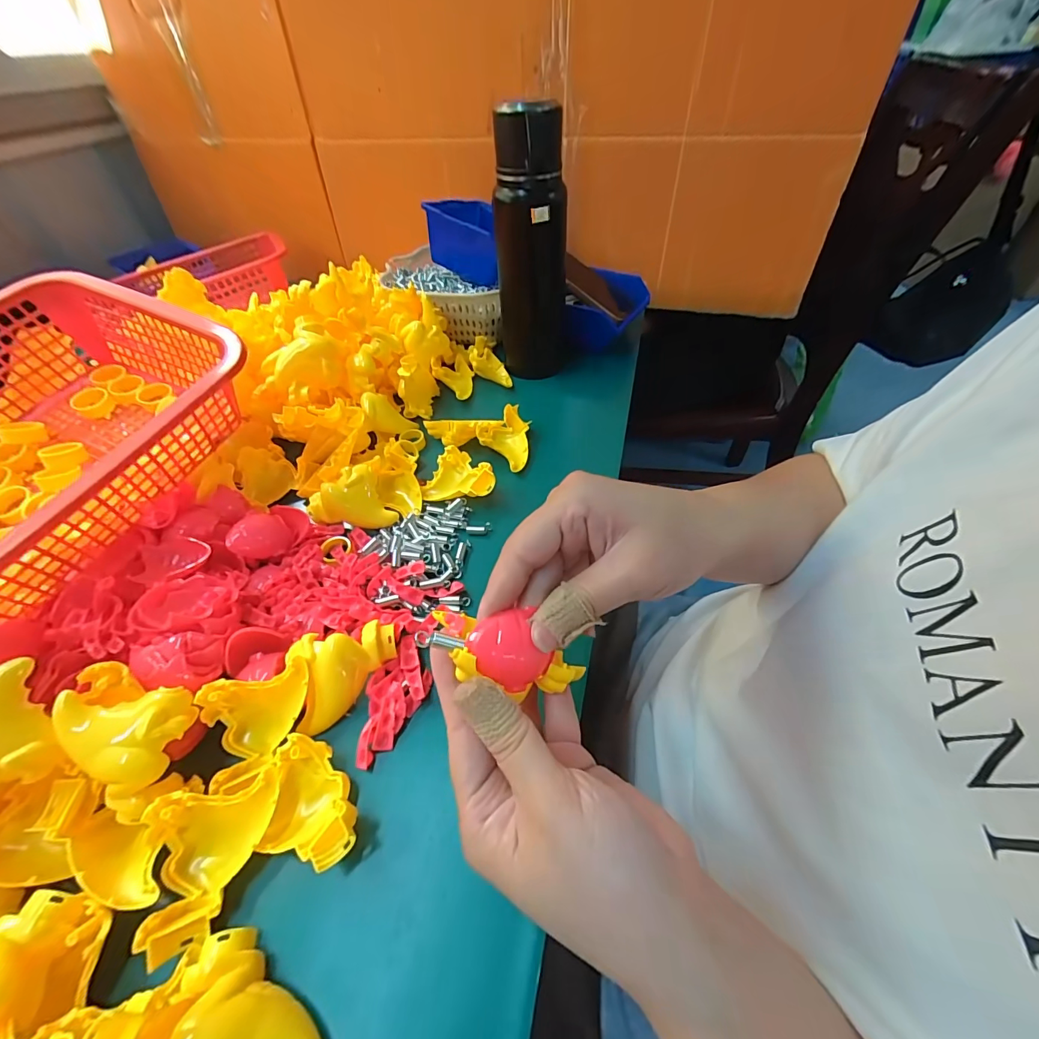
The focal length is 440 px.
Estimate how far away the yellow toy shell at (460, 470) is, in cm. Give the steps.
Edge pixels: (422, 487), (494, 487)
Actual span ≈ 6.5 cm
Span in pixels = 494 - 422 = 72 px
Distance = focal length · actual span / span in pixels = 440 · 6.5 / 72 = 39.7 cm
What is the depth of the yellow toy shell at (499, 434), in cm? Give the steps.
Edge pixels: (512, 405), (512, 472)
Actual span ≈ 6.7 cm
Span in pixels = 472 - 405 = 67 px
Distance = focal length · actual span / span in pixels = 440 · 6.7 / 67 = 44.0 cm
